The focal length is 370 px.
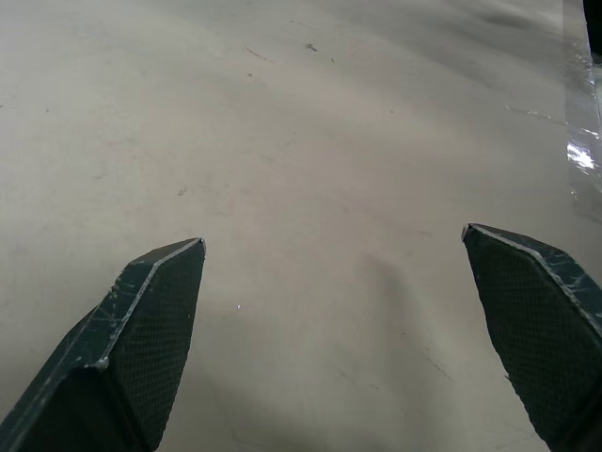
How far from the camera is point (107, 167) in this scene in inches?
5.45

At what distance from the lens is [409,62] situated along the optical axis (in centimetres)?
22.7

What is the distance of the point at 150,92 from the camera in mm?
170

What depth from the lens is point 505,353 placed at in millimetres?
81

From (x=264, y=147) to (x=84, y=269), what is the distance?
0.272 ft

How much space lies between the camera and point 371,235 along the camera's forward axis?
138mm

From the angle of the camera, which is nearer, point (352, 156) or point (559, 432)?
point (559, 432)

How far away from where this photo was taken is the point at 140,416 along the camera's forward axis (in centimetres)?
6.3

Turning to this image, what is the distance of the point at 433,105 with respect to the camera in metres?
0.201

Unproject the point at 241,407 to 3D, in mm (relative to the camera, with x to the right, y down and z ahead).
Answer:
(-15, 47, 95)

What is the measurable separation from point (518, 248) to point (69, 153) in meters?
0.151

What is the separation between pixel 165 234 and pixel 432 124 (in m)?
0.141

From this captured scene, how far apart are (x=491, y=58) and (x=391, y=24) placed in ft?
0.237

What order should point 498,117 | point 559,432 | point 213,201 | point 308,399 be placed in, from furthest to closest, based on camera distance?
point 498,117 > point 213,201 > point 308,399 > point 559,432

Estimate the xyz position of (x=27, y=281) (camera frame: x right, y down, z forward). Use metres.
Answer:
(-0.080, 0.016, 0.108)

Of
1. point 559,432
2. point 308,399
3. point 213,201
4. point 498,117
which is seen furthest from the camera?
point 498,117

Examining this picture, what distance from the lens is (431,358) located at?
113 mm

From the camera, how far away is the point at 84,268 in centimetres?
11.2

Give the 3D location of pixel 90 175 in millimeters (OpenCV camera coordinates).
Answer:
(-77, -19, 135)

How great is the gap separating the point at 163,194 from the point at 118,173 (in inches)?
0.78

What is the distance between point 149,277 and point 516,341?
2.96 inches

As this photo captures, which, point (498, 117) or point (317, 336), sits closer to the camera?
point (317, 336)

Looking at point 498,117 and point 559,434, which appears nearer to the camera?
point 559,434
